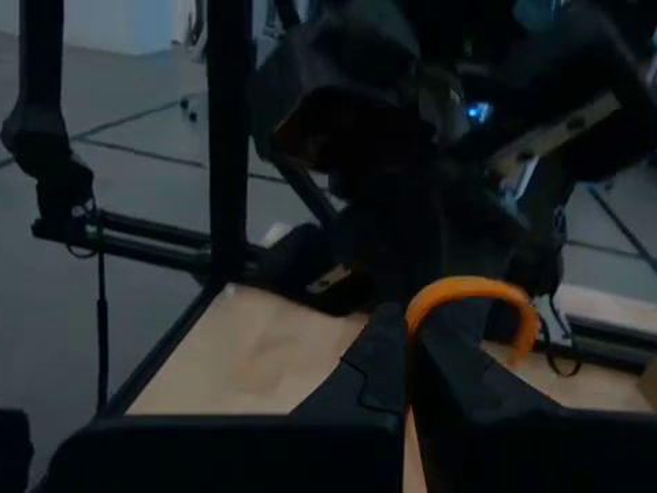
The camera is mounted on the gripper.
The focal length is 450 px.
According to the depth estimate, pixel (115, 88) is 12.9 ft from the camera.
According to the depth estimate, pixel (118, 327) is 4.8 ft from the camera.
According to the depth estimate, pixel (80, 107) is 11.1 ft from the camera.
